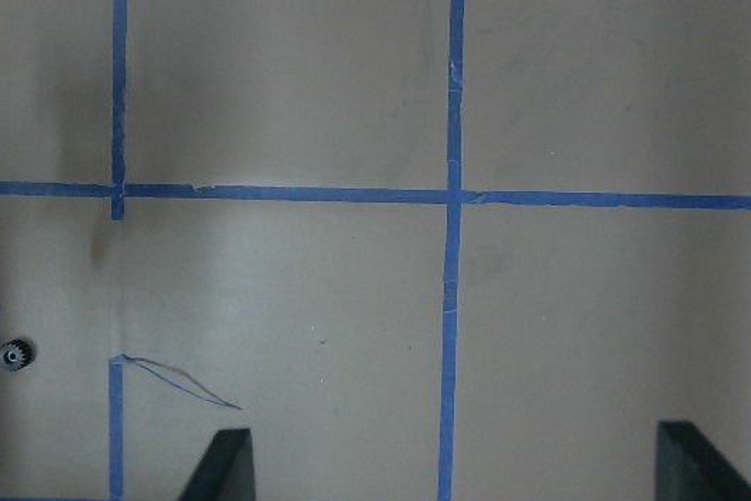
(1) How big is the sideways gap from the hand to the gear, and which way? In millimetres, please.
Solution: Left by 295 mm.
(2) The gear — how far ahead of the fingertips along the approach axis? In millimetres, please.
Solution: 316 mm.
